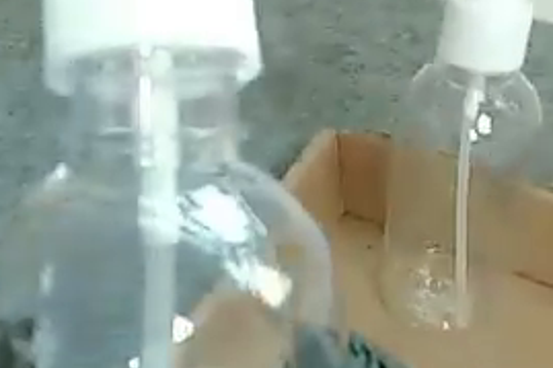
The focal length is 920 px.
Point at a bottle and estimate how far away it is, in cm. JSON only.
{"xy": [465, 136], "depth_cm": 26.2}
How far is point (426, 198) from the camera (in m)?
0.285
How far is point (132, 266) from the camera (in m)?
0.094
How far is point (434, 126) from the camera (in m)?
0.267
